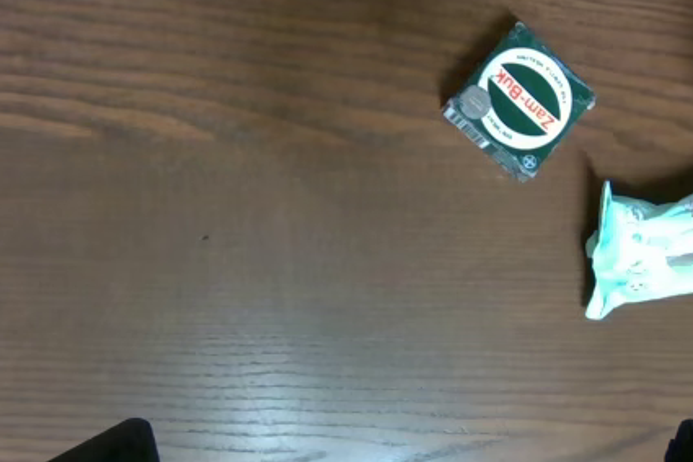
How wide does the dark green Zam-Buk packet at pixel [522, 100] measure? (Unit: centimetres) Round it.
6 centimetres
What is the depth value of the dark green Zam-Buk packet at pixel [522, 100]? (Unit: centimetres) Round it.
30 centimetres
